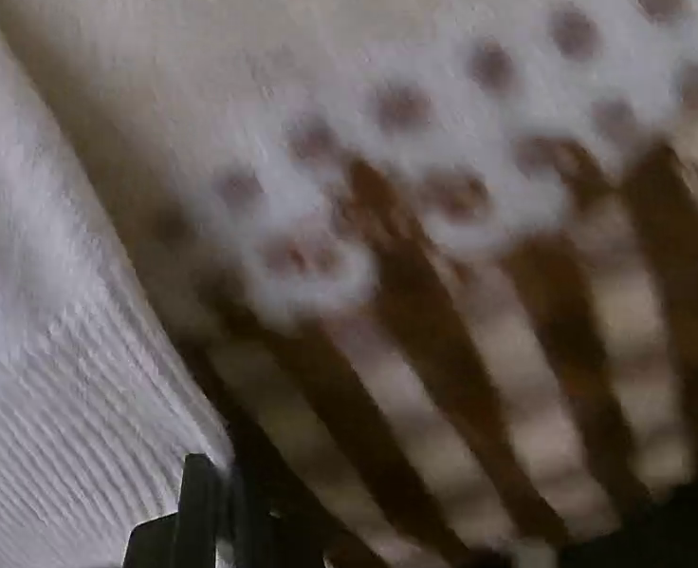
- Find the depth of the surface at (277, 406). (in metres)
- The depth is 0.117 metres.
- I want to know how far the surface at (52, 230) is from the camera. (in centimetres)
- 10.8 centimetres from the camera.
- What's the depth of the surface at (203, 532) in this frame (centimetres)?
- 8.8 centimetres from the camera.
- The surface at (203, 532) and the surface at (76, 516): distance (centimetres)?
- Somewhere around 5.8 centimetres.
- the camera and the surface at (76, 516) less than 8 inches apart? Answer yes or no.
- yes
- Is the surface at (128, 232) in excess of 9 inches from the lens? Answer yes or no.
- no
